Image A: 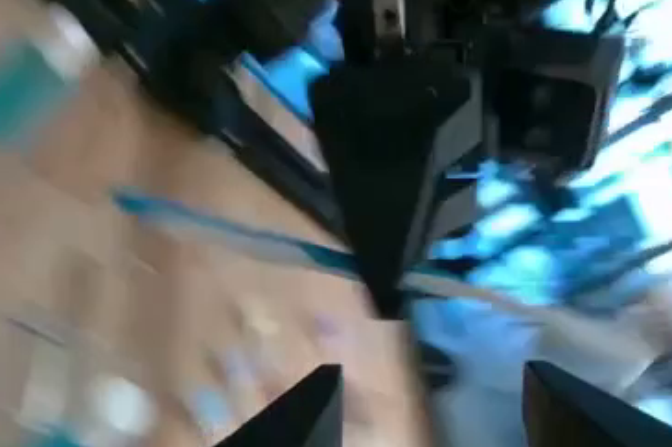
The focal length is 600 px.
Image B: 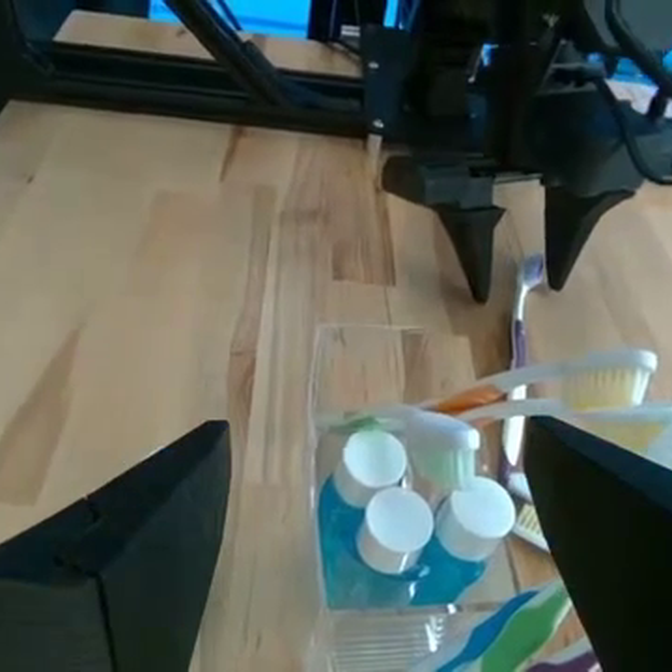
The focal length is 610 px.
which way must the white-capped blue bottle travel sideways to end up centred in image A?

Right.

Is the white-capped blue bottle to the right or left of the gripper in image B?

Right.

